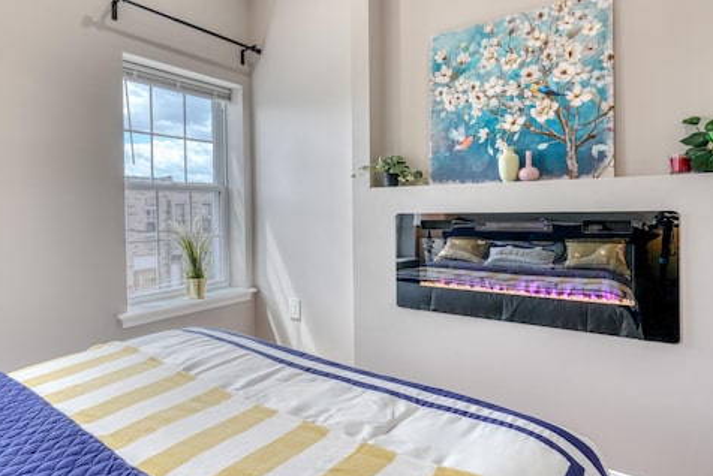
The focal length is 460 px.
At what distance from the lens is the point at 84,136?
2.13 metres

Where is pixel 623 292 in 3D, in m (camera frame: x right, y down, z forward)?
(1.04, 0.21, 1.92)

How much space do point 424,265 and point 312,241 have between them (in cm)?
81

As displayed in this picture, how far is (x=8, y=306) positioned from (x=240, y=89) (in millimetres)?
1875

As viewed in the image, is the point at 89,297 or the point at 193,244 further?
the point at 193,244

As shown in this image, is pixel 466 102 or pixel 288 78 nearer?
pixel 466 102

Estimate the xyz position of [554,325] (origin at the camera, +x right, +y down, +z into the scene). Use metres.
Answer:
(0.83, 0.37, 2.07)

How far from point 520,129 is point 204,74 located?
1.86 meters

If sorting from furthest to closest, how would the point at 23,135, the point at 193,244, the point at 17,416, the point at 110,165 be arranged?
1. the point at 193,244
2. the point at 110,165
3. the point at 23,135
4. the point at 17,416

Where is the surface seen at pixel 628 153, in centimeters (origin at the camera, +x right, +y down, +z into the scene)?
(112, -36, 200)

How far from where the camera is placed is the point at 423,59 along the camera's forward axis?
2.42m

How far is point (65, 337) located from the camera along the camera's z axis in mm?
2098

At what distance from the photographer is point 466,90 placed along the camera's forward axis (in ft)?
7.49

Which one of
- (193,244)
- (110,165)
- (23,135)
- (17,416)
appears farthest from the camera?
(193,244)

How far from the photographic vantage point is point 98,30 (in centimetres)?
216

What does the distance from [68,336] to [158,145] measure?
46.0 inches

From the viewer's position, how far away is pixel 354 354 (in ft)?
8.60

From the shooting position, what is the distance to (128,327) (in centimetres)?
236

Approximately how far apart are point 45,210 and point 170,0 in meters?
1.40

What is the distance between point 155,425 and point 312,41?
240 centimetres

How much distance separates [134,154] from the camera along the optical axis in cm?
249

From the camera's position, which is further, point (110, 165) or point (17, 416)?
point (110, 165)

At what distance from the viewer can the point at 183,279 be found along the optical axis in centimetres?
282
